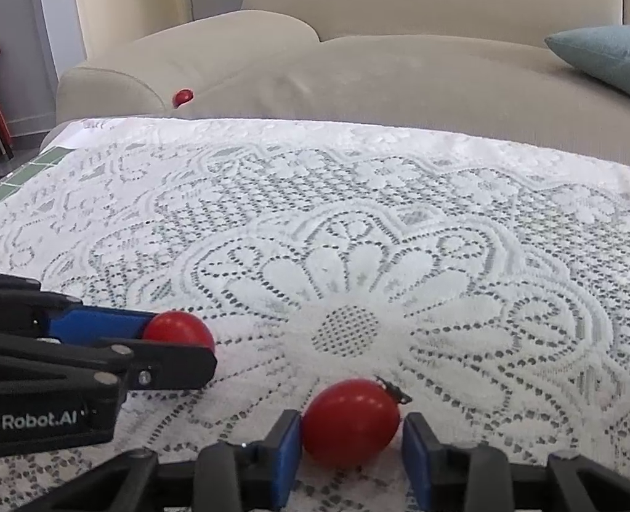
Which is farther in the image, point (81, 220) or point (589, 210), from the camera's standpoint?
point (81, 220)

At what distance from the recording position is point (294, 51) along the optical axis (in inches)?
33.52

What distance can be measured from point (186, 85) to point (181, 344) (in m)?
0.668

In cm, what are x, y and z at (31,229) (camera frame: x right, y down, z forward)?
(-25.1, -3.1, 35.3)

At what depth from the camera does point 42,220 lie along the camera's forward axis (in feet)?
1.192

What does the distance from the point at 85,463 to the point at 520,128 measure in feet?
1.494

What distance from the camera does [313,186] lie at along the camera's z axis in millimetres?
337

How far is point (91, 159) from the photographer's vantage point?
1.554 feet

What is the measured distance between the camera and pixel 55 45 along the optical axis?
1797 millimetres

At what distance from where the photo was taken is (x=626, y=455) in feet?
0.437

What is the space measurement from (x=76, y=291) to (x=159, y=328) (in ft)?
0.369

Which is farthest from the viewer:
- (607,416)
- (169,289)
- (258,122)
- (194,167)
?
(258,122)

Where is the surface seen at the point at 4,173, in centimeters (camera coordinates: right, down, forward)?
(-161.1, -47.7, 197.5)

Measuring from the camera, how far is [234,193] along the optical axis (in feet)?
1.127

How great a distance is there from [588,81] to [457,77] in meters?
0.200

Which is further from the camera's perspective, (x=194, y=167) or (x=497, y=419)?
(x=194, y=167)

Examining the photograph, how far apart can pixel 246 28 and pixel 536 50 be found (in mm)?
598

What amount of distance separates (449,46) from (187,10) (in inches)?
96.12

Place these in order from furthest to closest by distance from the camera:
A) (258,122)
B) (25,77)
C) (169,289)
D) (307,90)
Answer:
(25,77) → (307,90) → (258,122) → (169,289)

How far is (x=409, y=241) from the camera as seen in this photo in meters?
0.264

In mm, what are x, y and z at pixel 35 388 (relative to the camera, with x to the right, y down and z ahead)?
(-69, 30, 94)

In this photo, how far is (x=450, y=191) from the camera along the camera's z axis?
1.020ft
